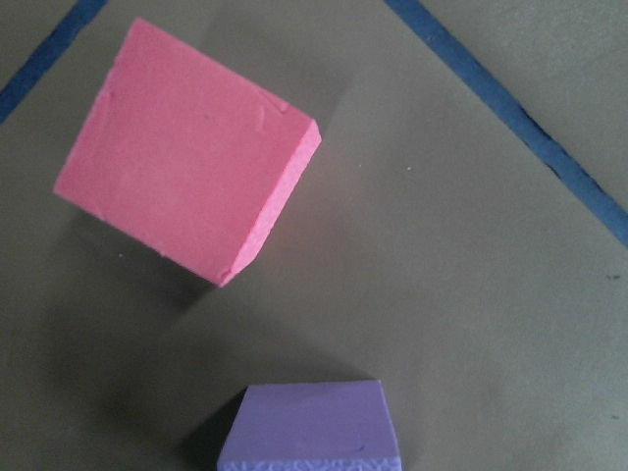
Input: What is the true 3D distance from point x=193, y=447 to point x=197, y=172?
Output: 14.1 cm.
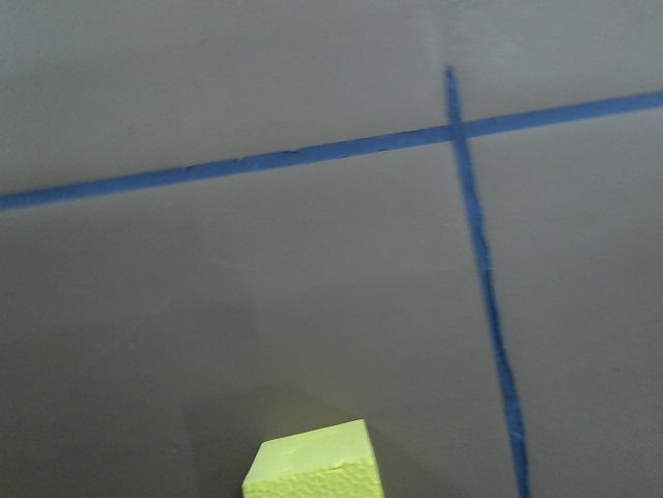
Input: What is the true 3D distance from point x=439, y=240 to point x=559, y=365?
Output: 10.0 cm.
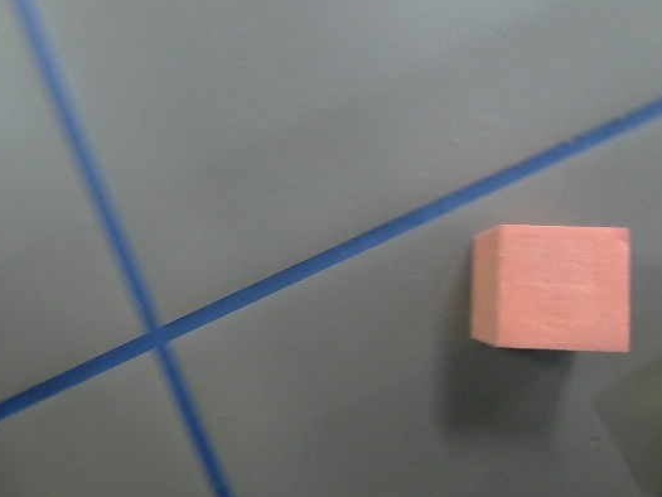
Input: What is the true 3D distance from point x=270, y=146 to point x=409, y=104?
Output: 8.7 cm.
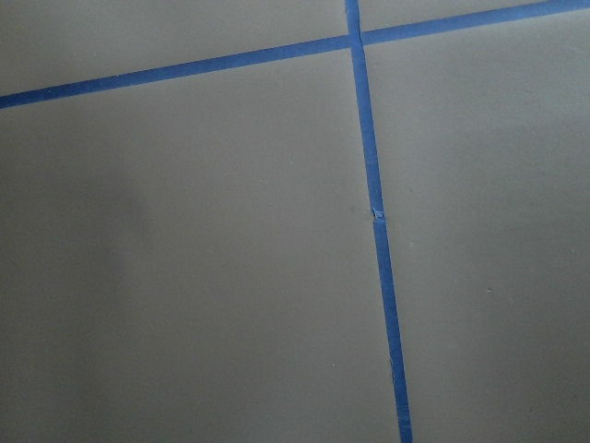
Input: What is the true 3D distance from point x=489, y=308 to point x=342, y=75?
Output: 21.3 cm.
